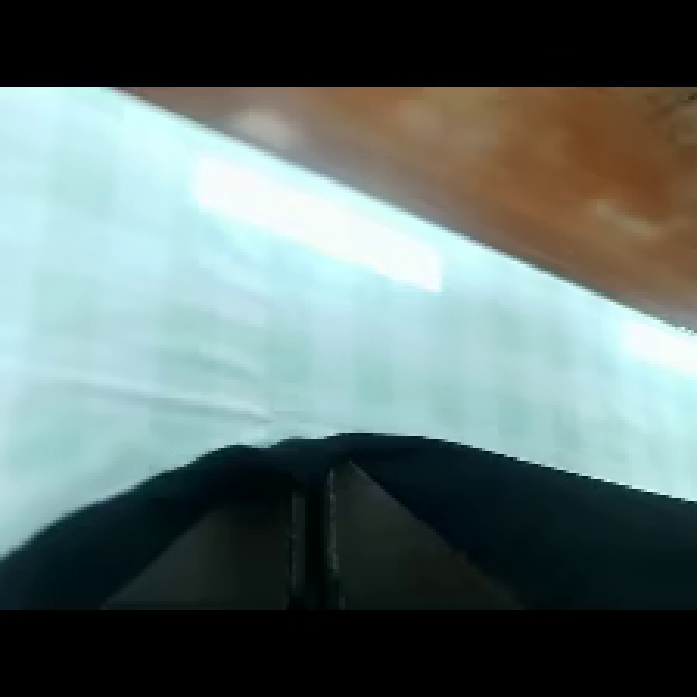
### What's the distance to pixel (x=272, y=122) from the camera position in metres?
I'd estimate 0.53 m.

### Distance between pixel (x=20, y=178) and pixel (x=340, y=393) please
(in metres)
The distance is about 0.25 m.

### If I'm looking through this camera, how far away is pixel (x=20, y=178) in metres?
About 0.44 m.

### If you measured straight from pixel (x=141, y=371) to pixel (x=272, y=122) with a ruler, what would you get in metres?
Around 0.21 m, point to point.

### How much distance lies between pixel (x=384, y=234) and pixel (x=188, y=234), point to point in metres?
Straight line: 0.18 m.

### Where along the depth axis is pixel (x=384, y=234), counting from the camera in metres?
The depth is 0.62 m.

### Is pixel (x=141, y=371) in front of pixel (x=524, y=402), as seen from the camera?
yes

